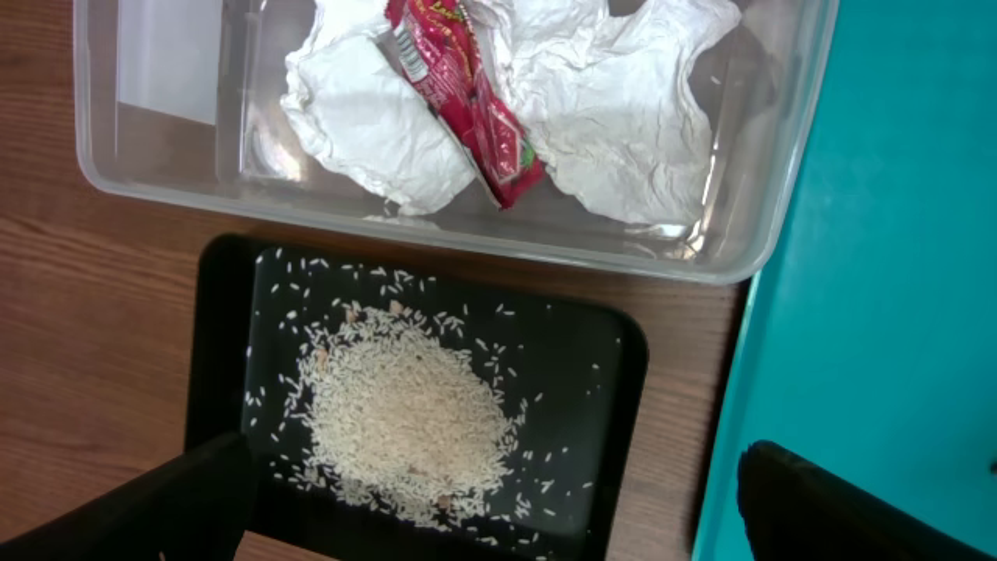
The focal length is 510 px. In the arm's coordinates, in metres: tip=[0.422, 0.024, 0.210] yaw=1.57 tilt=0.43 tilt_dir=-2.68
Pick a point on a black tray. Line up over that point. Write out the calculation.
Black tray: pixel (572, 335)
Spot straight below the gripper: (568, 312)
Offset right in the image: about 0.002 m
Offset up in the image: about -0.014 m
Image right, in the arm's axes = (cos(yaw), sin(yaw)) = (cos(1.57), sin(1.57)) = (0.001, 1.000)
Image up, in the arm's axes = (-sin(yaw), cos(yaw)) = (-1.000, 0.001)
Move = offset right * image right + offset up * image up = 0.002 * (0.001, 1.000) + (-0.014) * (-1.000, 0.001) = (0.014, 0.002) m
Target = tip + move = (0.422, 0.024) + (0.014, 0.002) = (0.436, 0.026) m
Distance to move = sqrt(0.014^2 + 0.002^2) = 0.014 m
Lined up already (within 0.02 m)? 0.014 < 0.02, so yes
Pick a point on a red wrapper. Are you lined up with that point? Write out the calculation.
Red wrapper: pixel (433, 36)
Spot straight below the gripper: (568, 312)
Offset right in the image: about -0.073 m
Offset up in the image: about 0.150 m
Image right, in the arm's axes = (cos(yaw), sin(yaw)) = (cos(1.57), sin(1.57)) = (0.001, 1.000)
Image up, in the arm's axes = (-sin(yaw), cos(yaw)) = (-1.000, 0.001)
Move = offset right * image right + offset up * image up = -0.073 * (0.001, 1.000) + 0.150 * (-1.000, 0.001) = (-0.150, -0.073) m
Target = tip + move = (0.422, 0.024) + (-0.150, -0.073) = (0.272, -0.049) m
Distance to move = sqrt((-0.150)^2 + (-0.073)^2) = 0.167 m
Lined up (within 0.02 m)? 0.167 >= 0.02, so no
